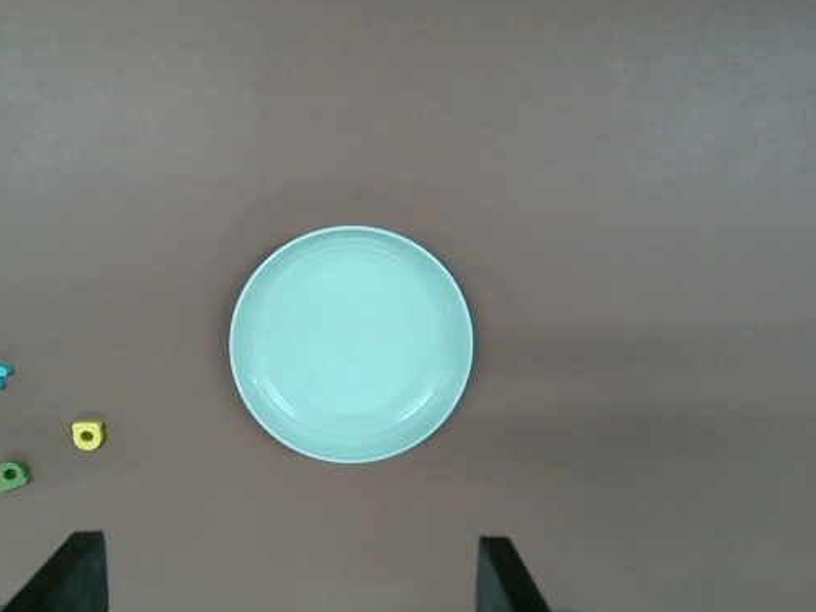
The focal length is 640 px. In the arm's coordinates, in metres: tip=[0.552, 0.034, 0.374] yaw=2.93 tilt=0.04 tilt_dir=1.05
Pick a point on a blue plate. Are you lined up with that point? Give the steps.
Blue plate: pixel (352, 333)
Spot straight below the gripper: (327, 322)
Gap right in the picture ~ 0.021 m
Gap up in the picture ~ -0.010 m
Picture right, in the arm's axes = (cos(yaw), sin(yaw)) = (cos(2.93), sin(2.93)) = (-0.978, 0.210)
Picture up, in the arm's axes = (-sin(yaw), cos(yaw)) = (-0.210, -0.978)
Move = gap right * picture right + gap up * picture up = 0.021 * (-0.978, 0.210) + (-0.010) * (-0.210, -0.978) = (-0.018, 0.014) m
Target = tip + move = (0.552, 0.034) + (-0.018, 0.014) = (0.534, 0.048) m
Length of the move = sqrt((-0.018)**2 + 0.014**2) = 0.023 m
Lined up (within 0.02 m)? 0.023 >= 0.02, so no
